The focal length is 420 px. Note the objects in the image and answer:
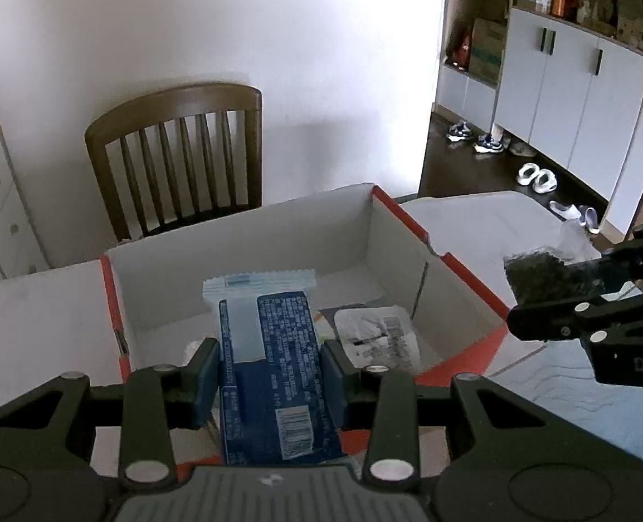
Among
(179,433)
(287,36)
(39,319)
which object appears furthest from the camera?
(287,36)

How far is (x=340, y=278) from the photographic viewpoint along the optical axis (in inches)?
18.96

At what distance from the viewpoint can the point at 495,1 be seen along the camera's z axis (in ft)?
7.33

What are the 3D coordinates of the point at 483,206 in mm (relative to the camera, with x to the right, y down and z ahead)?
(259, -83, 623)

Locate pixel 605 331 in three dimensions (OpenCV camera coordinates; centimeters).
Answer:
(11.6, 2.9, 13.8)

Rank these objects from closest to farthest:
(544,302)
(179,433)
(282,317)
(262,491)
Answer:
1. (262,491)
2. (282,317)
3. (544,302)
4. (179,433)

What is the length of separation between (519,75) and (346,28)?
5.466ft

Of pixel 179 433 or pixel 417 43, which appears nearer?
pixel 179 433

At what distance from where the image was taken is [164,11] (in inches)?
32.48

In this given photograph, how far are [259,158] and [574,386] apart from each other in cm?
95.2

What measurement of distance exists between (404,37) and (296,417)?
1251 mm

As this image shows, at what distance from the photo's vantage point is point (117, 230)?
990mm

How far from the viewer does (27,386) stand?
13.01 inches

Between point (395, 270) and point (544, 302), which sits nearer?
point (544, 302)

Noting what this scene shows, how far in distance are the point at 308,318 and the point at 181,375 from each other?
66mm

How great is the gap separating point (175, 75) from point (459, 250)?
2.701ft

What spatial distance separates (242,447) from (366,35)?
1.19m

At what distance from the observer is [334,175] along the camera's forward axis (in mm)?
1339

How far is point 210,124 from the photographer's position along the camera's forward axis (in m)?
1.04

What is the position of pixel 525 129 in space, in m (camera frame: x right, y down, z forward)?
(1.282, -0.790, 2.266)

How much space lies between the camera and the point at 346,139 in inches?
50.15

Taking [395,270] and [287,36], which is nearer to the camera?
[395,270]

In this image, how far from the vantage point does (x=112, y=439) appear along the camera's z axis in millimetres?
308
